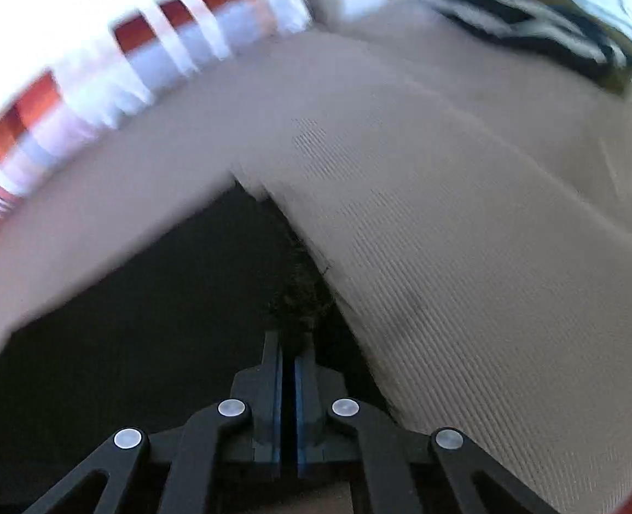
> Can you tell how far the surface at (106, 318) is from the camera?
It's about 0.219 meters away.
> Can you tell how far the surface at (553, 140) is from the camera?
It's about 0.215 meters away.
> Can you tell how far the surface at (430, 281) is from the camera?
It's about 0.181 meters away.
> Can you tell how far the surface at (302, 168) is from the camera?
It's about 0.255 meters away.
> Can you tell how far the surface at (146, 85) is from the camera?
It's about 0.394 meters away.
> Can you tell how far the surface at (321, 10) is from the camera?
It's about 0.452 meters away.
